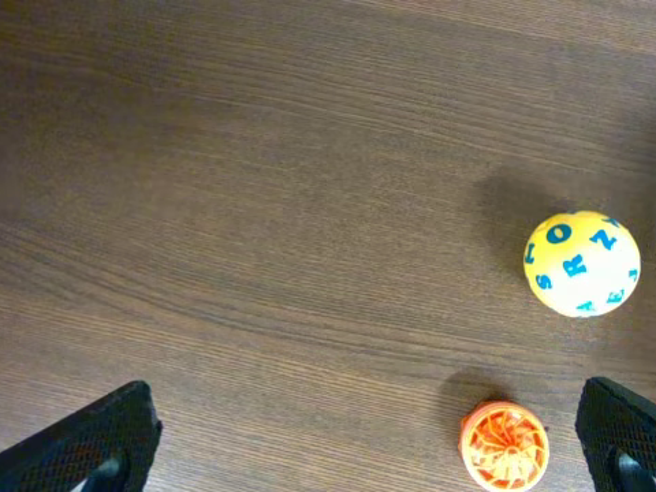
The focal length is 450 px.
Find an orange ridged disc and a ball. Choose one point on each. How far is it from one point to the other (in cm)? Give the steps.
Orange ridged disc: at (502, 442), depth ≈ 26.4 cm
Ball: at (581, 260), depth ≈ 24.9 cm
Difference in the image plane ≈ 11.6 cm
Depth difference = 26.4 − 24.9 = 1.5 cm
Total distance = √(difference in the image plane² + depth difference²) = √(11.6² + 1.5²) = 11.7 cm
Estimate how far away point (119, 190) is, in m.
0.331
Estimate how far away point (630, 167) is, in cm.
32.6
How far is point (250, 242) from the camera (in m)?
0.320
